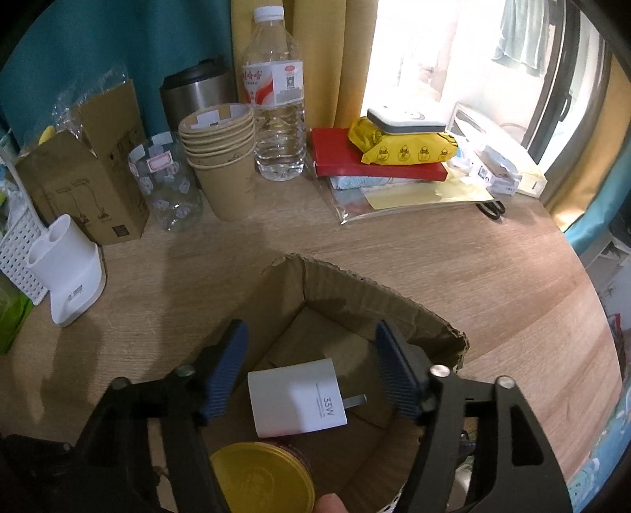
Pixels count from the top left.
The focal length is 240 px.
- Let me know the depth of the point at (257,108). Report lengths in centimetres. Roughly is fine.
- roughly 22 centimeters
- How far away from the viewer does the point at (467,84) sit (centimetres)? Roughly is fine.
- roughly 137 centimeters
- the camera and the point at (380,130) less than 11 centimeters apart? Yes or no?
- no
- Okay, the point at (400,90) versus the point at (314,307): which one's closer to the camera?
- the point at (314,307)
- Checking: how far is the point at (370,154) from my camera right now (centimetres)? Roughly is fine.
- roughly 25 centimeters
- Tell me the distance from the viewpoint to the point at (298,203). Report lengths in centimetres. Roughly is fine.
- roughly 28 centimeters
